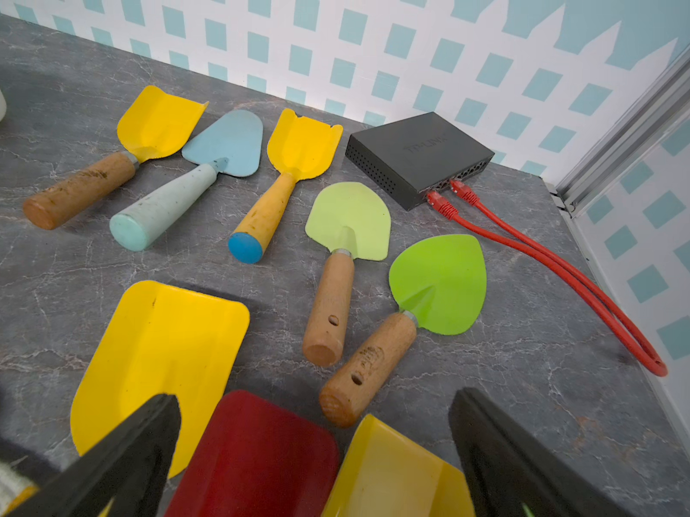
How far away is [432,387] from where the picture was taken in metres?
0.202

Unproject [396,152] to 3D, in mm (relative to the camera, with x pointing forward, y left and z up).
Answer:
(330, -55, 112)

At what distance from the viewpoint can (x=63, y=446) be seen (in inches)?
5.04

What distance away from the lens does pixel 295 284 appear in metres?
0.219

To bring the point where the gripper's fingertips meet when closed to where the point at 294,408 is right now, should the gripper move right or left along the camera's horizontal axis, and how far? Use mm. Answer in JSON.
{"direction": "left", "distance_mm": 20}

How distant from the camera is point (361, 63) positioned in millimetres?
393

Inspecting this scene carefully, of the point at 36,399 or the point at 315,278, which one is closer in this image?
the point at 36,399

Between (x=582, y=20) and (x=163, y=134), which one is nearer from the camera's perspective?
(x=163, y=134)

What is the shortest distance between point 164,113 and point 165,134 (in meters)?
0.031

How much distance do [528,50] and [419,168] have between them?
208mm

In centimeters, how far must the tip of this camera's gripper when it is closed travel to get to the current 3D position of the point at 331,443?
6.9

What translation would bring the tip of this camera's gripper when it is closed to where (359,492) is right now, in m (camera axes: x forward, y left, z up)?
(0.042, -0.016, -0.052)

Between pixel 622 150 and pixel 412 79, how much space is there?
0.934ft

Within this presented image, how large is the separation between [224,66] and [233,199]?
27.6 centimetres

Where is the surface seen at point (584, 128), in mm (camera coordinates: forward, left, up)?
(428, -324, 166)

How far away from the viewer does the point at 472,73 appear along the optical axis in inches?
15.45

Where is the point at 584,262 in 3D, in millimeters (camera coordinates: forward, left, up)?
(344, -257, -3)

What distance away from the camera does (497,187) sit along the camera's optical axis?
39.7cm

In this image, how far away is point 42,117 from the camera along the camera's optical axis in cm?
25.3

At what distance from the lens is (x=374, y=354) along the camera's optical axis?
0.169 meters

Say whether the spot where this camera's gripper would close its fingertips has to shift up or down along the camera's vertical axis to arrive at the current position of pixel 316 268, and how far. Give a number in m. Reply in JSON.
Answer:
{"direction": "up", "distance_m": 0.041}

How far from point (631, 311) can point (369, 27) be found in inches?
17.06

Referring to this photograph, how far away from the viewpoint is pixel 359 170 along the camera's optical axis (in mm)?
336

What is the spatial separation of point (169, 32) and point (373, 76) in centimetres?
29.9

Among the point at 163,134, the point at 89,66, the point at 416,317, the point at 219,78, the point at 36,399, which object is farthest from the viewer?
the point at 219,78

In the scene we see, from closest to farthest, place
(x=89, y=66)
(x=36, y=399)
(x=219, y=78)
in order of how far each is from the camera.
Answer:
(x=36, y=399) → (x=89, y=66) → (x=219, y=78)
